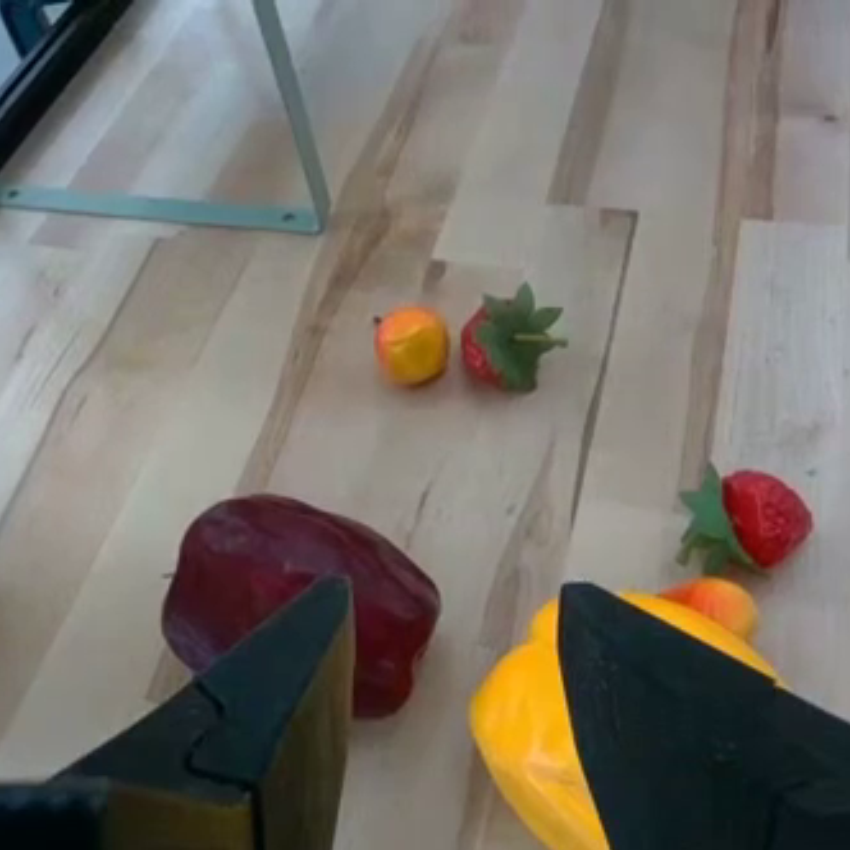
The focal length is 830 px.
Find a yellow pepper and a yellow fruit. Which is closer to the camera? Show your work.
Yellow pepper: pixel (518, 705), depth ≈ 20.9 cm
Yellow fruit: pixel (410, 334), depth ≈ 32.6 cm
Comparison: 20.9 < 32.6
Closer to the camera: yellow pepper
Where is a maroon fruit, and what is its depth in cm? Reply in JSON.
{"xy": [262, 541], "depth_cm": 24.5}
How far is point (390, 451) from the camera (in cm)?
32.7
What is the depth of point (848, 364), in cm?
31.4
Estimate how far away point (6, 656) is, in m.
0.31
